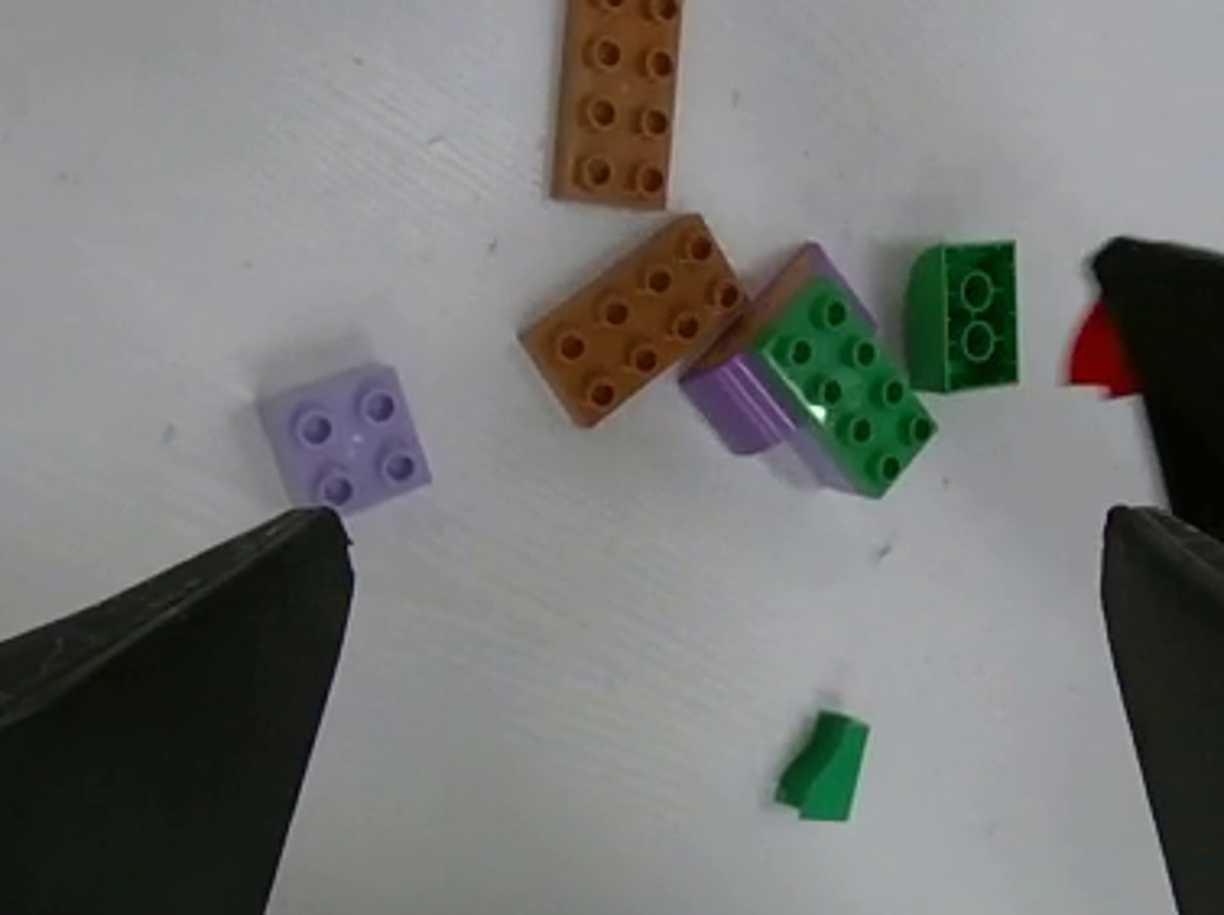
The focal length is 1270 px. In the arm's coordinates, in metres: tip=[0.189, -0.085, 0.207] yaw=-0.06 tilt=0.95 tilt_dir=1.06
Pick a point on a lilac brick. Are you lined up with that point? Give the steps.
Lilac brick: at (342, 436)
Going straight down, the gripper lands at: (346, 425)
Offset right in the image: about -0.002 m
Offset up in the image: about -0.002 m
Image right, in the arm's axes = (cos(yaw), sin(yaw)) = (cos(-0.06), sin(-0.06)) = (0.998, -0.060)
Image up, in the arm's axes = (-sin(yaw), cos(yaw)) = (0.060, 0.998)
Move = offset right * image right + offset up * image up = -0.002 * (0.998, -0.060) + (-0.002) * (0.060, 0.998) = (-0.002, -0.002) m
New position = tip + move = (0.189, -0.085) + (-0.002, -0.002) = (0.187, -0.087) m
Distance to move = sqrt((-0.002)^2 + (-0.002)^2) = 0.003 m
Lined up (within 0.02 m)? 0.003 < 0.02, so yes
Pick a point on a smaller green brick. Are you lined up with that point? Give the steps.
Smaller green brick: at (962, 283)
Going straight down, the gripper lands at: (346, 425)
Offset right in the image: about 0.191 m
Offset up in the image: about 0.035 m
Image right, in the arm's axes = (cos(yaw), sin(yaw)) = (cos(-0.06), sin(-0.06)) = (0.998, -0.060)
Image up, in the arm's axes = (-sin(yaw), cos(yaw)) = (0.060, 0.998)
Move = offset right * image right + offset up * image up = 0.191 * (0.998, -0.060) + 0.035 * (0.060, 0.998) = (0.193, 0.023) m
New position = tip + move = (0.189, -0.085) + (0.193, 0.023) = (0.382, -0.062) m
Distance to move = sqrt(0.193^2 + 0.023^2) = 0.194 m
Lined up (within 0.02 m)? 0.194 >= 0.02, so no
